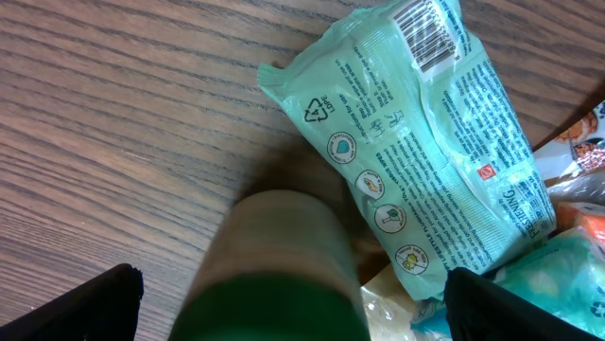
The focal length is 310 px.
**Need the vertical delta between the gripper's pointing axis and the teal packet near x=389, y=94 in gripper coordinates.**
Up 49 mm

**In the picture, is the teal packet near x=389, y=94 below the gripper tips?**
No

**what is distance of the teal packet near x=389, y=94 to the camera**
114 mm

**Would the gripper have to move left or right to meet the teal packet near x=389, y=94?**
Right

